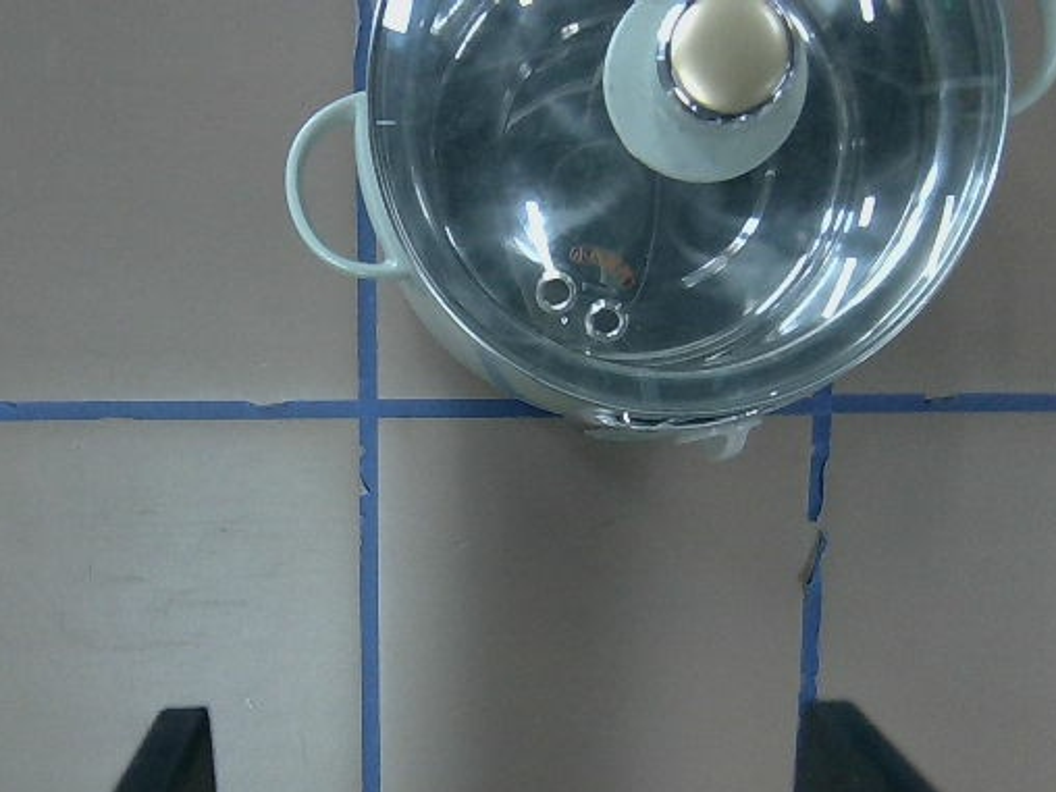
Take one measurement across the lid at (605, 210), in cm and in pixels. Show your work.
Actual span ≈ 22.2 cm
Opposite edges: (389, 210), (980, 210)
Span in the image = 980 − 389 = 591 px
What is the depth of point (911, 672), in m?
0.53
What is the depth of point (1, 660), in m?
0.53
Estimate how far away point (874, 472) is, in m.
0.51
